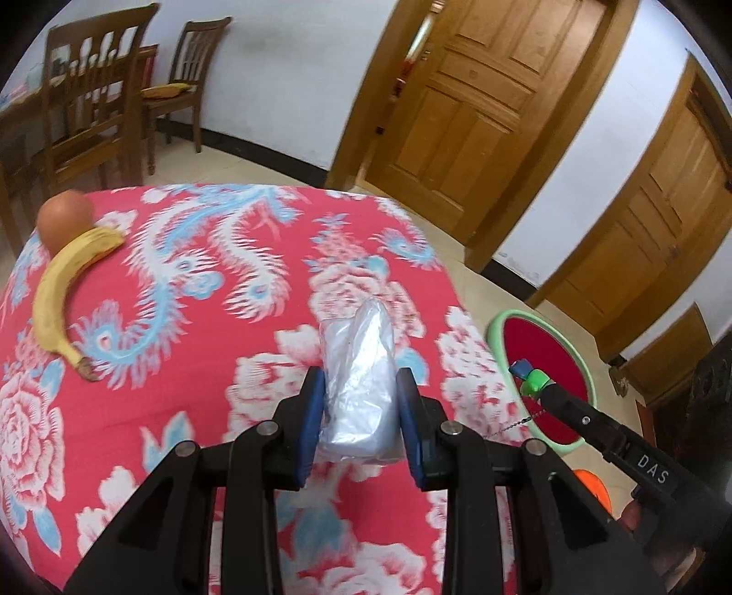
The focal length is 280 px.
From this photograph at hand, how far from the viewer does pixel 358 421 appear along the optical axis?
100 mm

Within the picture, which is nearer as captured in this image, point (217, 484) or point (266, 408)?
point (217, 484)

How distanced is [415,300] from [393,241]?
0.10 m

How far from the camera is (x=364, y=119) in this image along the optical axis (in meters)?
1.15

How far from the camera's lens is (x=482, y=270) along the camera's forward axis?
4.825 ft

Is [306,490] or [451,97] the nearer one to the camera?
[306,490]

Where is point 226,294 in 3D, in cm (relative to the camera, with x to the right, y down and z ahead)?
(-12.2, -0.8, 22.8)

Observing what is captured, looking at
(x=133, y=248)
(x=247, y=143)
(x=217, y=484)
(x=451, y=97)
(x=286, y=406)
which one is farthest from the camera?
(x=247, y=143)

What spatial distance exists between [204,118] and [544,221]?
6.882 feet

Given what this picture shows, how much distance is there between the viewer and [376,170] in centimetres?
164.8

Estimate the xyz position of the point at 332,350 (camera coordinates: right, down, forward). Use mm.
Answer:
(-14, 21, 123)

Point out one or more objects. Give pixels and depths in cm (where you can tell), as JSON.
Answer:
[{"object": "banana", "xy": [51, 297]}, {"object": "crumpled clear plastic bag", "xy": [359, 380]}, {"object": "red flowered tablecloth", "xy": [192, 321], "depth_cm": 20.0}, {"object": "brown egg", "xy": [64, 218]}]

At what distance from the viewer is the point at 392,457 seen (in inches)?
4.03

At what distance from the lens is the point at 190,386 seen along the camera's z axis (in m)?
0.17

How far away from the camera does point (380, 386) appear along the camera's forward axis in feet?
0.36

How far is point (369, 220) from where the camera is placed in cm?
38.5

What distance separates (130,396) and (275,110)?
160.0 cm

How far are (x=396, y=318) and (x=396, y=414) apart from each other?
0.18m
